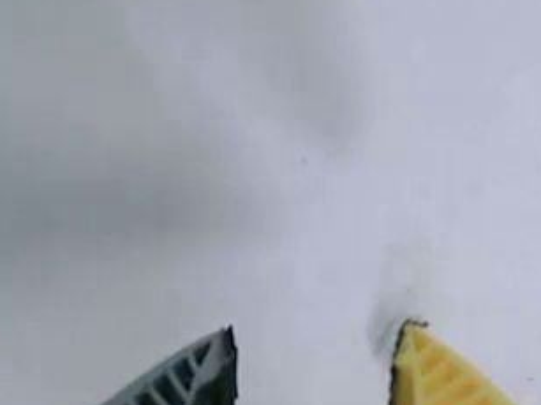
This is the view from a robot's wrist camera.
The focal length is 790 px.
distance camera to the surface at <291, 384> - 21 cm
depth reading for the surface at <215, 2> - 18 cm
the surface at <344, 257> distance from viewpoint - 20 cm
the surface at <32, 347> camera depth - 21 cm
